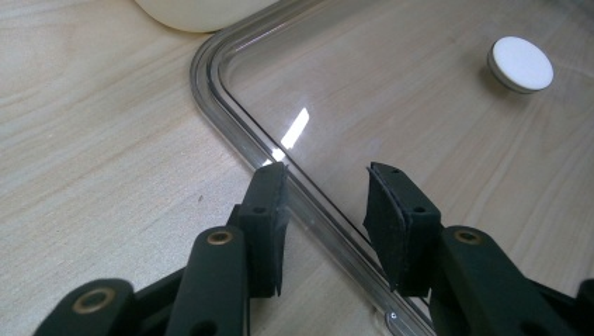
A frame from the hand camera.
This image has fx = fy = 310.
The surface at x=528, y=79 lies at roughly 17 centimeters from the camera.
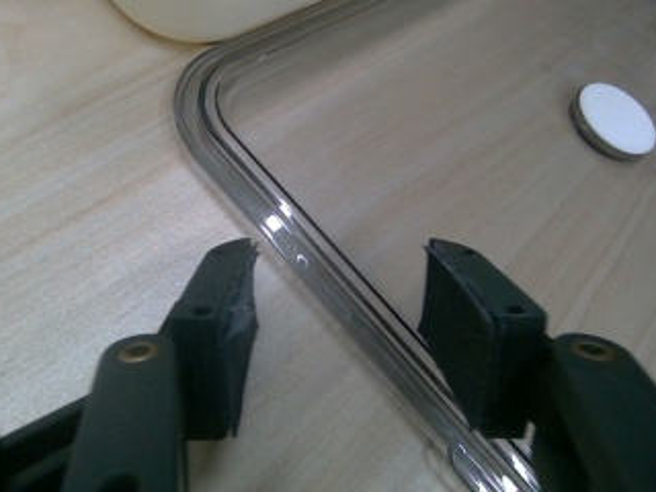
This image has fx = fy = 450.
The surface at x=218, y=152 lies at roughly 13 centimeters from the camera.
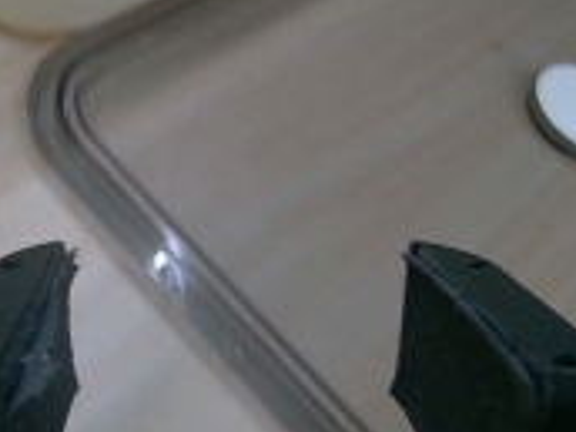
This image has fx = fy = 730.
The surface at x=520, y=68 lies at roughly 26 centimeters from the camera.
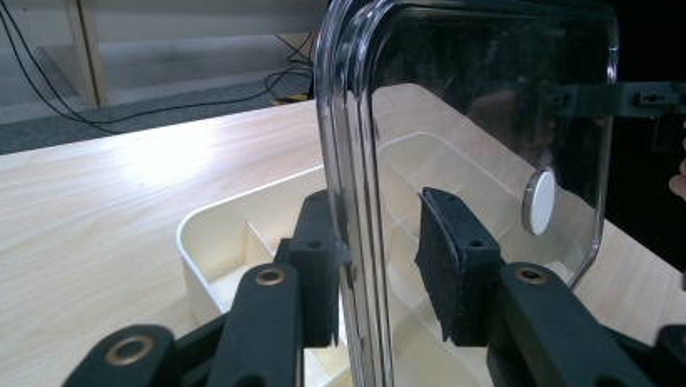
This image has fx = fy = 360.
The surface at x=171, y=132 lies at roughly 40 centimeters from the camera.
